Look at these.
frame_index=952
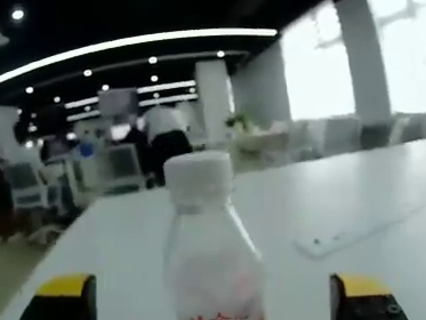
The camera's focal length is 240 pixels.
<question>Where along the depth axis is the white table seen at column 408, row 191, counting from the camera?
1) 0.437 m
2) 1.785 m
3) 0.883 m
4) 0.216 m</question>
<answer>1) 0.437 m</answer>
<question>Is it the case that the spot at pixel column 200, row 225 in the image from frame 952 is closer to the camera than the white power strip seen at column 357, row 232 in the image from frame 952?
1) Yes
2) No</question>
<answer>1) Yes</answer>
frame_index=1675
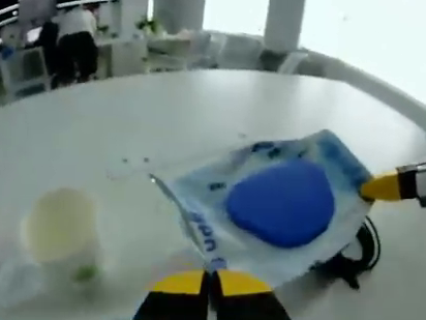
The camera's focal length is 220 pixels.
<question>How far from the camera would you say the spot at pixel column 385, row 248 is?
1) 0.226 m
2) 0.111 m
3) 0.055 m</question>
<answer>1) 0.226 m</answer>
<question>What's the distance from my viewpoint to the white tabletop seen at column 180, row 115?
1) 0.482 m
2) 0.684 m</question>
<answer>1) 0.482 m</answer>
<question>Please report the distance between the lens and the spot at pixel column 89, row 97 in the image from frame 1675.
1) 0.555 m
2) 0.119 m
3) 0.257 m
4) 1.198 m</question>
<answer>1) 0.555 m</answer>
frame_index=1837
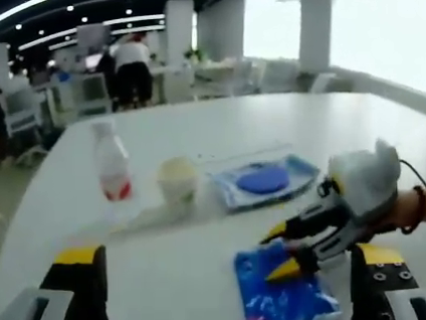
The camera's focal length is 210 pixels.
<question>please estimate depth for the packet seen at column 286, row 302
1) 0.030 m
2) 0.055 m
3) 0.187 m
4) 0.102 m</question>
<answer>3) 0.187 m</answer>
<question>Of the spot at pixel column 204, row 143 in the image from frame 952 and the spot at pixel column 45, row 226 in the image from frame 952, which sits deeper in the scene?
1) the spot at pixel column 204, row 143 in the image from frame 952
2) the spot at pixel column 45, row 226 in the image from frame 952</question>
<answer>1) the spot at pixel column 204, row 143 in the image from frame 952</answer>
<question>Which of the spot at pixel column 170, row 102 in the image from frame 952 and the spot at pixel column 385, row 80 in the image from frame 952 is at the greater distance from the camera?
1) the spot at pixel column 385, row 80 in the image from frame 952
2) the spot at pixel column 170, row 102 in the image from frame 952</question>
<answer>2) the spot at pixel column 170, row 102 in the image from frame 952</answer>
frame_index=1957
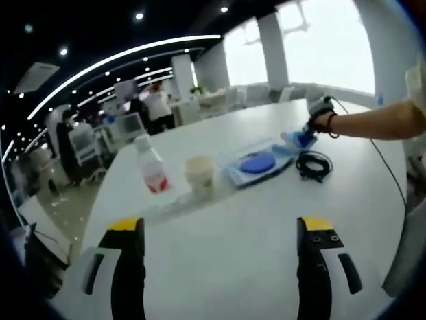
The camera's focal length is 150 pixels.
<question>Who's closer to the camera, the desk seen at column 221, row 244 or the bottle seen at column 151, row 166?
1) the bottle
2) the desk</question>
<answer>2) the desk</answer>
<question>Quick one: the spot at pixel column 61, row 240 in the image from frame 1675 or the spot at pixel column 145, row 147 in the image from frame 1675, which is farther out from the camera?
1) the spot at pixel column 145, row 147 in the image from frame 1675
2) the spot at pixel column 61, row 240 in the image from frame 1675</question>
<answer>1) the spot at pixel column 145, row 147 in the image from frame 1675</answer>
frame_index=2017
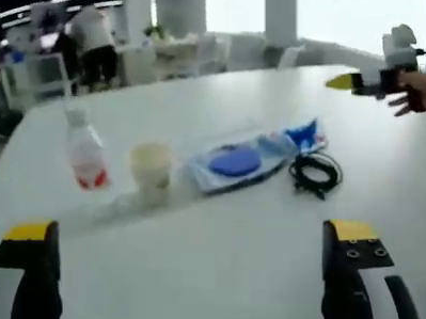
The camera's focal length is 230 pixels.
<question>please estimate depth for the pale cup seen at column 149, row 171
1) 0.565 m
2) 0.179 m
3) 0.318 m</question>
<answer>3) 0.318 m</answer>
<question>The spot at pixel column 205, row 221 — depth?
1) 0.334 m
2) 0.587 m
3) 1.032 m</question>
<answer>1) 0.334 m</answer>
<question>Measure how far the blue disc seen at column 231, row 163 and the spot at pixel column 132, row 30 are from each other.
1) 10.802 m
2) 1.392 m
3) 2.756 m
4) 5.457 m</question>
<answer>4) 5.457 m</answer>
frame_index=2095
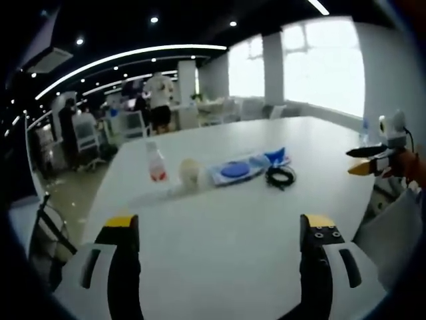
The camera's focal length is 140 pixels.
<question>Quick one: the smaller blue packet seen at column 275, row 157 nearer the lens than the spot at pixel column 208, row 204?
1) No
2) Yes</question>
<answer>1) No</answer>
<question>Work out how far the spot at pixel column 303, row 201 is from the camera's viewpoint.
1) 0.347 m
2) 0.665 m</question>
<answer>1) 0.347 m</answer>
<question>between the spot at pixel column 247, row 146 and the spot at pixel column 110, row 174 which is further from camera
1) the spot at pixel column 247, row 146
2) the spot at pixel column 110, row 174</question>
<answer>1) the spot at pixel column 247, row 146</answer>
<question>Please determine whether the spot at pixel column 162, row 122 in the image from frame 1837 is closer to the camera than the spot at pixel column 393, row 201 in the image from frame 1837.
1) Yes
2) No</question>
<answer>2) No</answer>
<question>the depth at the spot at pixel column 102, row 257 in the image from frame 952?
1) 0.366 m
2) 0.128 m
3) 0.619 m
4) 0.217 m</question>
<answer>1) 0.366 m</answer>
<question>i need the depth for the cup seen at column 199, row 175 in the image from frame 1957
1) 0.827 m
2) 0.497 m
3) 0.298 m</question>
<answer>3) 0.298 m</answer>
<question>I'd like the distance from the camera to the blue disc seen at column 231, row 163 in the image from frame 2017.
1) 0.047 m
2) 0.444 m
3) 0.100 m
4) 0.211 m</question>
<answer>2) 0.444 m</answer>
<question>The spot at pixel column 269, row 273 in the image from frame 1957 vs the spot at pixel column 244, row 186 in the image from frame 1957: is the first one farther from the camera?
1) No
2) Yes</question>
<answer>1) No</answer>
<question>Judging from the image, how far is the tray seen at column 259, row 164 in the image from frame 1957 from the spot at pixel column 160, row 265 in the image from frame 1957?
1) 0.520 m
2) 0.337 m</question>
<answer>2) 0.337 m</answer>
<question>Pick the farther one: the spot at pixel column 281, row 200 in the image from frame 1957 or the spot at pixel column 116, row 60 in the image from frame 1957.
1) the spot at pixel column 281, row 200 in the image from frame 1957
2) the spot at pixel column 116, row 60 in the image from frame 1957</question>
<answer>2) the spot at pixel column 116, row 60 in the image from frame 1957</answer>
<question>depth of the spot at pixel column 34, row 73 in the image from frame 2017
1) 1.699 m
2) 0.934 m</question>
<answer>1) 1.699 m</answer>
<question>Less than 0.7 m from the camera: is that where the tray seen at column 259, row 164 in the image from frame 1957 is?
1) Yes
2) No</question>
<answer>1) Yes</answer>
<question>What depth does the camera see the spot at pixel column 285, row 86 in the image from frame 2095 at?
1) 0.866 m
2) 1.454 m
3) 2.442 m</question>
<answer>3) 2.442 m</answer>
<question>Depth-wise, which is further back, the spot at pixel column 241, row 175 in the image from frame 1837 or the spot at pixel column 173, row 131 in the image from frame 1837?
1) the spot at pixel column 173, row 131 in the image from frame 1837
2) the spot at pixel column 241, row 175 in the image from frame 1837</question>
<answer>1) the spot at pixel column 173, row 131 in the image from frame 1837</answer>
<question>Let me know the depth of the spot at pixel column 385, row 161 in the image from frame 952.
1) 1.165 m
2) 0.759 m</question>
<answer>2) 0.759 m</answer>
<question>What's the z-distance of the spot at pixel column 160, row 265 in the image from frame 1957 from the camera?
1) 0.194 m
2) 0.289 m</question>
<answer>1) 0.194 m</answer>
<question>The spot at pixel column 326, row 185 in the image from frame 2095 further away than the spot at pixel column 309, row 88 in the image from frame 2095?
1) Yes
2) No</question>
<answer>2) No</answer>
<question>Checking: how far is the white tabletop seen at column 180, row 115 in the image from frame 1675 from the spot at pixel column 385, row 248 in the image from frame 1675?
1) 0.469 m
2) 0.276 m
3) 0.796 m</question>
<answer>1) 0.469 m</answer>
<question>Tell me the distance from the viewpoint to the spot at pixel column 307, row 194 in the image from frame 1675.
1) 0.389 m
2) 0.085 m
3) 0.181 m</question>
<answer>3) 0.181 m</answer>
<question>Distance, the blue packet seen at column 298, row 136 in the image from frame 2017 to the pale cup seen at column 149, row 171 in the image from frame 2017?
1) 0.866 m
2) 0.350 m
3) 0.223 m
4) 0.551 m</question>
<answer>2) 0.350 m</answer>
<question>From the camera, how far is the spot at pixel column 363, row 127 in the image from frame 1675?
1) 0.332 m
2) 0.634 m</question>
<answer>2) 0.634 m</answer>
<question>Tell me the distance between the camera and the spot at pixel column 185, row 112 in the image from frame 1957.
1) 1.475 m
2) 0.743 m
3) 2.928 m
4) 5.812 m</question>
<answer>3) 2.928 m</answer>
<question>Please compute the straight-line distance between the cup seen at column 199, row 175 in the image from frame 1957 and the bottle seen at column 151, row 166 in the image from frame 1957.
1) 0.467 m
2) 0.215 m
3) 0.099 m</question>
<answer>3) 0.099 m</answer>
